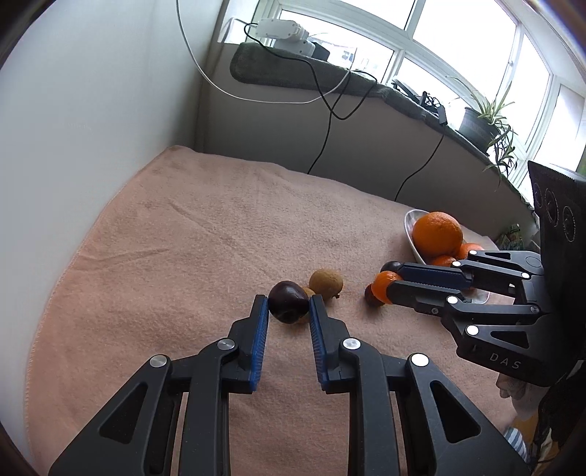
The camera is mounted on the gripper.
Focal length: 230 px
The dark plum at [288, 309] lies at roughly 11.8 cm from the camera.
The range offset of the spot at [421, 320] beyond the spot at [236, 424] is 9.8 cm.
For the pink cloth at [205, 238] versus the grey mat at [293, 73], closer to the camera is the pink cloth.
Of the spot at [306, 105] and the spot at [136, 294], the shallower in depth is the spot at [136, 294].
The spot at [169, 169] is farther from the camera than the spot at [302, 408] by 13.8 cm.
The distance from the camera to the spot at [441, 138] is 41.6 cm.
